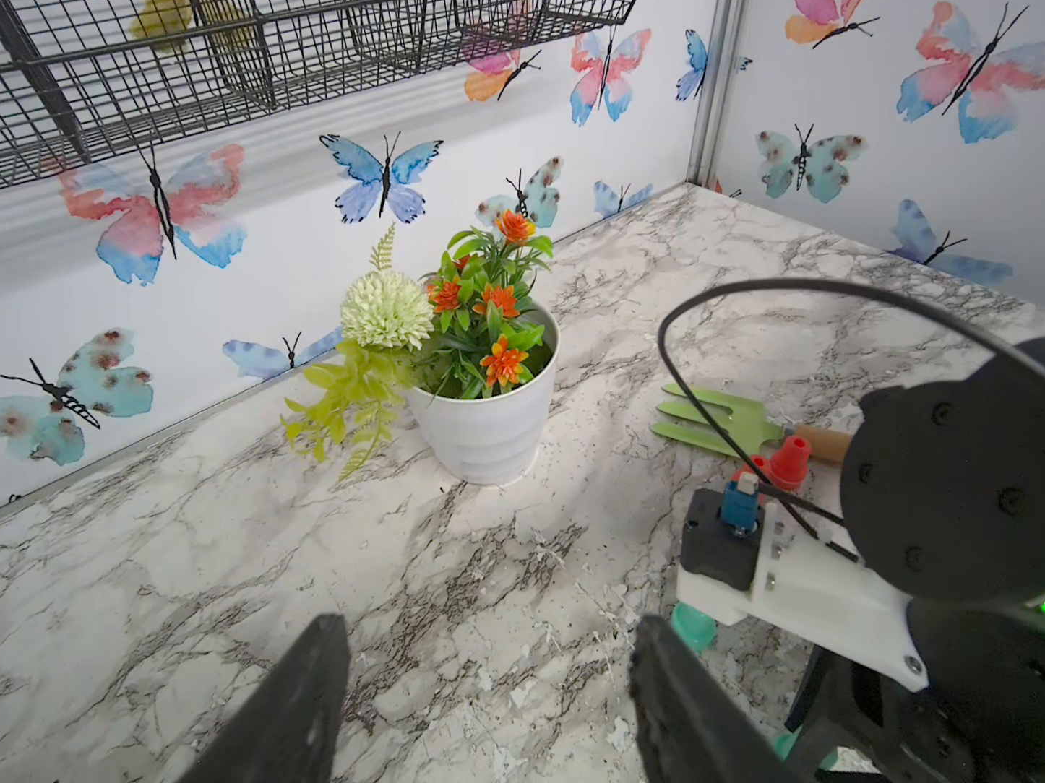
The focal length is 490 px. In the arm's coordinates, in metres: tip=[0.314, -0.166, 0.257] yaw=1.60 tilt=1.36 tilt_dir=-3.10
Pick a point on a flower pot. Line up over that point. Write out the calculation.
Flower pot: at (481, 435)
Spot straight below the gripper: below the image
Error right in the image ≈ -0.010 m
Error up in the image ≈ 0.198 m
Image right, in the arm's axes = (cos(yaw), sin(yaw)) = (cos(1.60), sin(1.60)) = (-0.029, 1.000)
Image up, in the arm's axes = (-sin(yaw), cos(yaw)) = (-1.000, -0.029)
Move = error right × image right + error up × image up = -0.010 × (-0.029, 1.000) + 0.198 × (-1.000, -0.029) = (-0.198, -0.016) m
Target = tip + move = (0.314, -0.166) + (-0.198, -0.016) = (0.116, -0.182) m
Distance to move = √((-0.198)² + (-0.016)²) = 0.199 m
Lined up before moving (within 0.02 m)? 0.199 ≥ 0.02, so no
